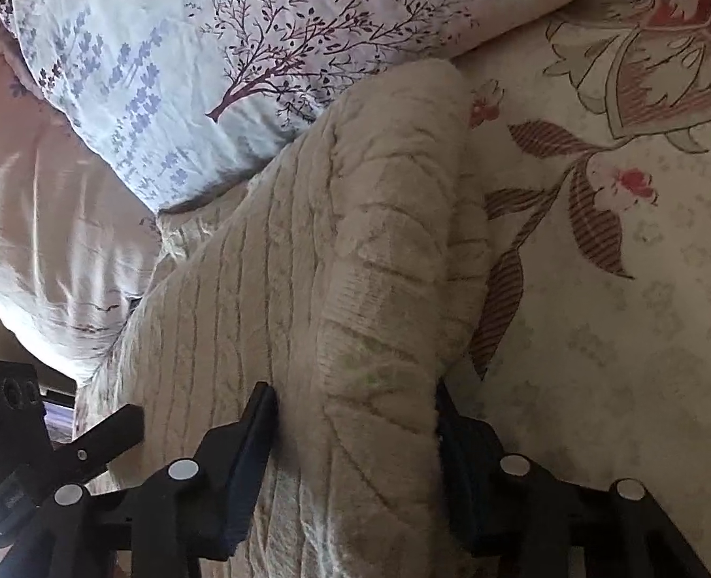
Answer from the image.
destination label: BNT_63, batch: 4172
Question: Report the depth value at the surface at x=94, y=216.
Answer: 0.301 m.

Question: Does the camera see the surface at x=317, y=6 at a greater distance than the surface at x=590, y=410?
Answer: Yes.

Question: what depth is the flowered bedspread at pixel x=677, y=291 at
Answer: 0.076 m.

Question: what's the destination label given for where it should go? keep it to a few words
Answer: BNT_63

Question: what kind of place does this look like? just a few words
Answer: on a bed

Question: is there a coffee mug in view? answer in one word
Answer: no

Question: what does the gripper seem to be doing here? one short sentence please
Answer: it seems to be folding or picking up a beige cable-knit garment.

